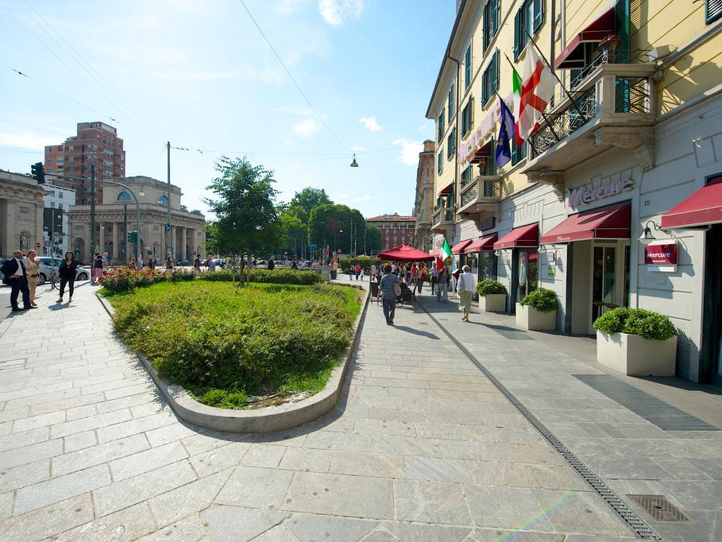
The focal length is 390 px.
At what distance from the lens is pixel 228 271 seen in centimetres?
2464

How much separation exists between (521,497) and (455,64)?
2570 centimetres

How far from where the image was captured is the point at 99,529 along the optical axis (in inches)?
104

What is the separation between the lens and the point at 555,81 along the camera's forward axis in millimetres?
10093

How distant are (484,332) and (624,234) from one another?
161 inches

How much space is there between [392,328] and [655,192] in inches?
263

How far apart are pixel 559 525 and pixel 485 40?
19.9 m

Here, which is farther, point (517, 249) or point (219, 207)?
point (219, 207)

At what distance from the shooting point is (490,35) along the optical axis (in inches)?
674

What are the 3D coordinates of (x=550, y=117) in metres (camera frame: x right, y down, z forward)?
(4.70, -3.82, 9.74)

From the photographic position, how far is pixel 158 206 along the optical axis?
70486mm

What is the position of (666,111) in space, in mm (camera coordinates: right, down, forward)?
(5449, -2844, 7006)

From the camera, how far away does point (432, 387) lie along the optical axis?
587cm

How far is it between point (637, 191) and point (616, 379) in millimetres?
3832

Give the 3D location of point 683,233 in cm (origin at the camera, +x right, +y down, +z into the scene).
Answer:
(541, -63, 658)

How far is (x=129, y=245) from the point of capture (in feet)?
221

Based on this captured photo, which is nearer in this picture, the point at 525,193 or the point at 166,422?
the point at 166,422

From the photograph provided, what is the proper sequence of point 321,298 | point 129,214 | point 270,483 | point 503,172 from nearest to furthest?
point 270,483 < point 321,298 < point 503,172 < point 129,214

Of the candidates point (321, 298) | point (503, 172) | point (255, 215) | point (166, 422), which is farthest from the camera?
point (255, 215)

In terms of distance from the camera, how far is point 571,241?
386 inches

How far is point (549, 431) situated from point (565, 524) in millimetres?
1643

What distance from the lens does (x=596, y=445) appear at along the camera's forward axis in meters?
4.06

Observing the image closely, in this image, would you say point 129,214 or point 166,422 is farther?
point 129,214
